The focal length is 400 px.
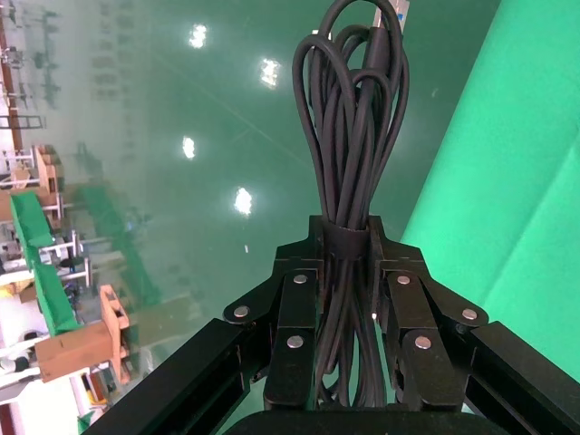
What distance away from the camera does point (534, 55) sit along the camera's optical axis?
0.324 metres

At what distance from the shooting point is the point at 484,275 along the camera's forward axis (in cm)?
39.9

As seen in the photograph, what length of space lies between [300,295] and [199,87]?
765 millimetres

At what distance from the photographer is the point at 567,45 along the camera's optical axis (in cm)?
30.3

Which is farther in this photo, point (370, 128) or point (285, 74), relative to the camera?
point (285, 74)

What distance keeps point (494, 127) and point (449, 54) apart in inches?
3.40

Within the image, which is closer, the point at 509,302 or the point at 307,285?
the point at 307,285

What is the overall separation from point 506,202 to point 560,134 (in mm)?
77

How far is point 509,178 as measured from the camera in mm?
361

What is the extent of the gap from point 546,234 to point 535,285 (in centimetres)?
5.3

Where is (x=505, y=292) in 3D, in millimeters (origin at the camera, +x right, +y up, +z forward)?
(221, -77, 385)

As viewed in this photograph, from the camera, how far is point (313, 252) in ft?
0.462

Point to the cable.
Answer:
(352, 119)

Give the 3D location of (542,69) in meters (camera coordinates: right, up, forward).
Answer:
(0.217, 0.128, 0.321)

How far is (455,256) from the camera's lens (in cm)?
42.1

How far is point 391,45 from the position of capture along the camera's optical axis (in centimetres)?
13.7

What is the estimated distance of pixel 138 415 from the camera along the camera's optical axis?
79mm

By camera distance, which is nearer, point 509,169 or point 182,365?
point 182,365
